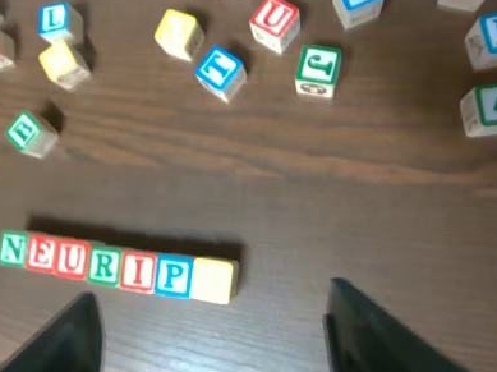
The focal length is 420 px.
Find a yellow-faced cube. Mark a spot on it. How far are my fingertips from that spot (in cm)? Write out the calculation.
Where the fingertips would meet: at (202, 321), depth ≈ 9.5 cm
Yellow-faced cube: at (179, 35), depth ≈ 35.6 cm
Forward = object depth − fingertip depth = 35.6 − 9.5 = 26.1 cm
Right of the fingertips ≈ -2.0 cm
Down from the fingertips ≈ -15.0 cm
Straight-line distance = √(forward² + right² + down²) = √(26.1² + (-2.0)² + (-15.0)²) = 30.2 cm
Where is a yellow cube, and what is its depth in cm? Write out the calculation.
Position in the image: (214, 271)
Edge pixels: (191, 278), (235, 283)
Span in the image = √((235 − 191)² + (283 − 278)²) = 44 px
Real span ≈ 3.3 cm
Depth = focal length × real span / span in the image = 420 × 3.3 / 44 = 31.5 cm
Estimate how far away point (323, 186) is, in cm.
33.3
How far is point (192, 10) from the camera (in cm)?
39.1
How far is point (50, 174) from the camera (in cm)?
40.2
